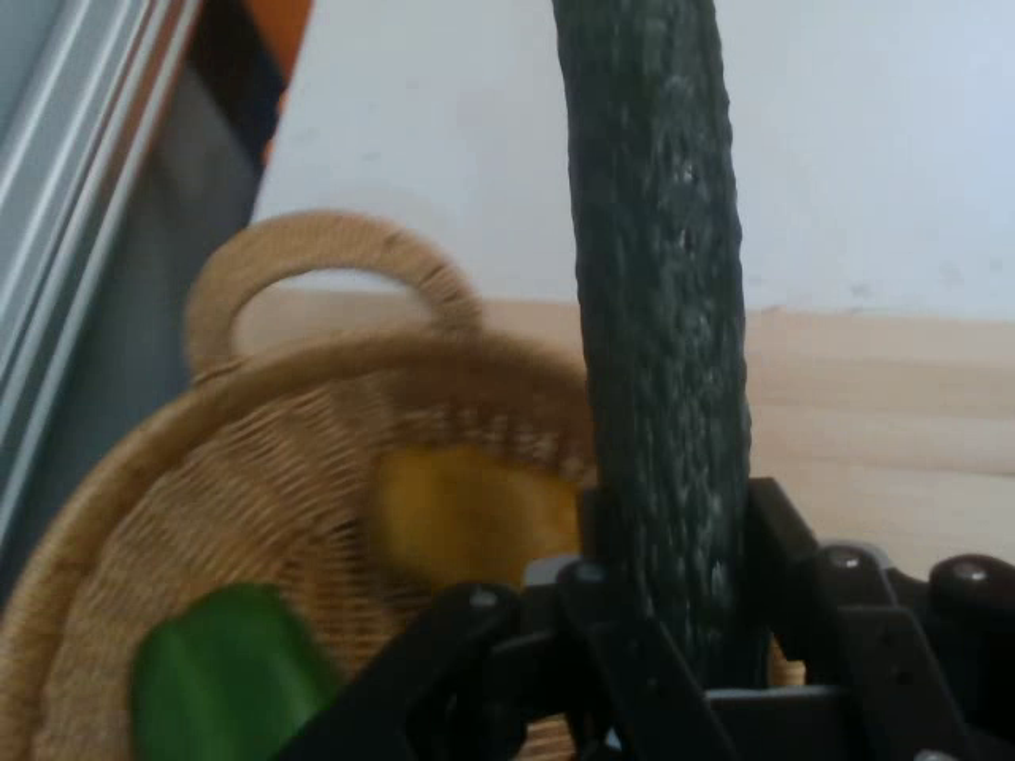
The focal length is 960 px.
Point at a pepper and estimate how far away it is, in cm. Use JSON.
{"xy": [224, 676], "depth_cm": 31.7}
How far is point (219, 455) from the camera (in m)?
0.355
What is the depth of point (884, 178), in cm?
44.6
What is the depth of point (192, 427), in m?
0.345
